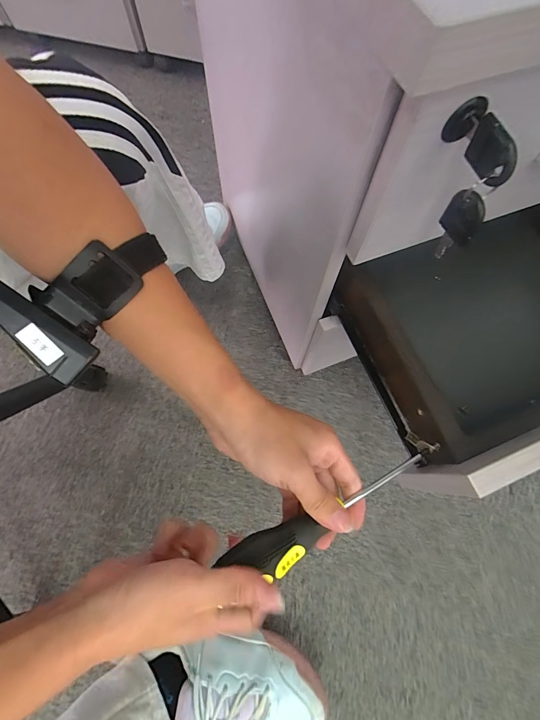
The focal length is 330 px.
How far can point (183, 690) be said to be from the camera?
383 mm

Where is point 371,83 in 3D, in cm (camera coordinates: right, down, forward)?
(5.3, -14.4, 17.3)

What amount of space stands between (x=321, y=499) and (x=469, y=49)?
0.812ft

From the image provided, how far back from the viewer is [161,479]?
58.2 centimetres

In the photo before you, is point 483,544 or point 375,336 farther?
point 483,544

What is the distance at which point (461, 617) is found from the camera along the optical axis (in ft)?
1.72

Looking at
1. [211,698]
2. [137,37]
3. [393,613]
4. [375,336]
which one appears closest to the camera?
[375,336]

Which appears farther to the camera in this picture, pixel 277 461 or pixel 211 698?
pixel 211 698

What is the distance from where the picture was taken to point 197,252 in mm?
464

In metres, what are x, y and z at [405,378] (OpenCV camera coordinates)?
(0.124, 0.017, 0.304)

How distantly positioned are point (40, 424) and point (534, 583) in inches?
34.88

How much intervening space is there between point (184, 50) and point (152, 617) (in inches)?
43.20

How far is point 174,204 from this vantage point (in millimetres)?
382

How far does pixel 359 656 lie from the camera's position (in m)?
0.50

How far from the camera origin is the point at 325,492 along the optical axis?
0.803 feet

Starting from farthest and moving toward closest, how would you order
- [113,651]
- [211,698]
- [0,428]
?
[0,428] → [211,698] → [113,651]

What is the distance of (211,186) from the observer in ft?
2.58

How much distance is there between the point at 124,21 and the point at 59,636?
47.73 inches

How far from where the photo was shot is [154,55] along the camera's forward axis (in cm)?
85.7

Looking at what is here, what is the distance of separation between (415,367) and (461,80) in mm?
202

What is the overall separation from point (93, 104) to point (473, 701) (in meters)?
0.84

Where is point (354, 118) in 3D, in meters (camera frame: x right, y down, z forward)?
(0.050, -0.143, 0.197)

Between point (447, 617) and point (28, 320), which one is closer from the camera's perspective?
point (28, 320)
